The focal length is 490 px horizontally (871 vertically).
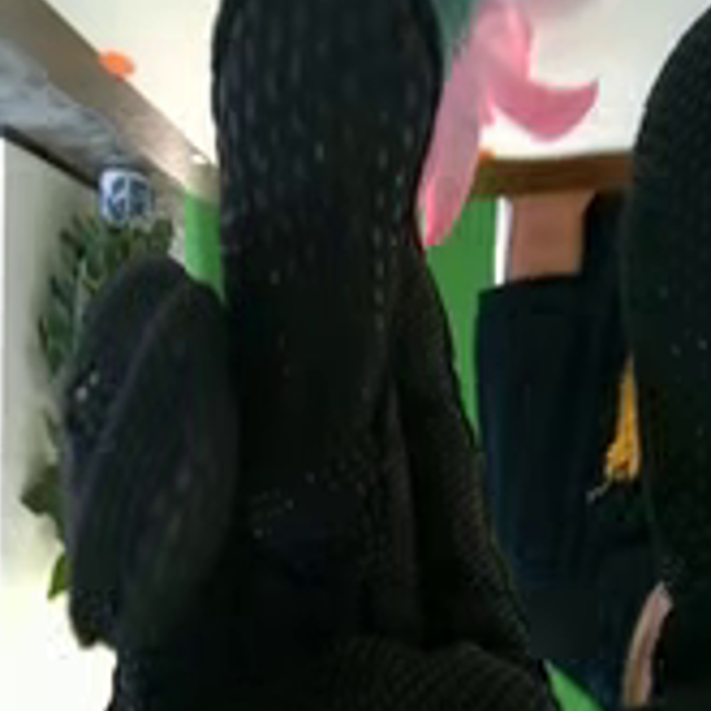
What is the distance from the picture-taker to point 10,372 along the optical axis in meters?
2.37

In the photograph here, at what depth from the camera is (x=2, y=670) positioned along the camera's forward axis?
2392mm

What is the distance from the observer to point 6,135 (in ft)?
7.61

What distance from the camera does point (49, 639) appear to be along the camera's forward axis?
8.758 ft

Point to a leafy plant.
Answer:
(84, 290)

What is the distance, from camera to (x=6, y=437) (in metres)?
2.36

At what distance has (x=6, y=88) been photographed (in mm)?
1996

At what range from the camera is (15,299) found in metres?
2.37

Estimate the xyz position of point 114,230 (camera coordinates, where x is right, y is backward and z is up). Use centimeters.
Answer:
(-138.6, -272.2, 40.3)

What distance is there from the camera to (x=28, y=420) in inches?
97.56
